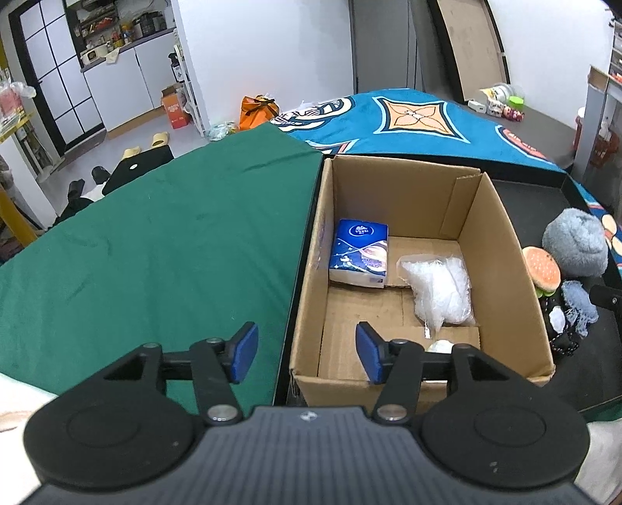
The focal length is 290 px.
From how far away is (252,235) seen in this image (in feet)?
1.168

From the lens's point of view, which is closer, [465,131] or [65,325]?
[65,325]

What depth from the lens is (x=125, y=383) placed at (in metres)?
0.061

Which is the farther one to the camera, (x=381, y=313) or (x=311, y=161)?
(x=311, y=161)

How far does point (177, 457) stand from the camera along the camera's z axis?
4.2 centimetres

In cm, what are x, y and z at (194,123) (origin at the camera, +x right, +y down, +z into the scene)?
(-77.7, -92.6, 172.6)

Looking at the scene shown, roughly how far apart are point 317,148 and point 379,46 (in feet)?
4.027

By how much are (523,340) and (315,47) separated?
166.7cm

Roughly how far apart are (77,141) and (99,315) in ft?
10.196

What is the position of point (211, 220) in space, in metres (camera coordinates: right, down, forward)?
(-0.134, -0.052, 0.386)

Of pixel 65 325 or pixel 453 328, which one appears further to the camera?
pixel 65 325

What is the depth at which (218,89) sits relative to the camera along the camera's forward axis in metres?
1.229

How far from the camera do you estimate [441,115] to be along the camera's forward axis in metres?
0.516

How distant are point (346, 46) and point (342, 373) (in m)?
1.759

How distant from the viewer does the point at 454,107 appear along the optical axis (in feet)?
1.771

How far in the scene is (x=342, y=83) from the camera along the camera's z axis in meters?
1.524

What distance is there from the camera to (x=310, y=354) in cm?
17.3

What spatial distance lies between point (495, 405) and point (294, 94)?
5.526ft

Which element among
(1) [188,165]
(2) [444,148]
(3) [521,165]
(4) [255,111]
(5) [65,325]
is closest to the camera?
(5) [65,325]

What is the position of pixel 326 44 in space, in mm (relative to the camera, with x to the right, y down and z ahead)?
(107, -1202, 1297)

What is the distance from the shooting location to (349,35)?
1301 millimetres

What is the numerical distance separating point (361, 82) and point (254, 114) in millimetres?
741

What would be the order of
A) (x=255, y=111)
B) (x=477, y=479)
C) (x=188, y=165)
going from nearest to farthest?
1. (x=477, y=479)
2. (x=188, y=165)
3. (x=255, y=111)
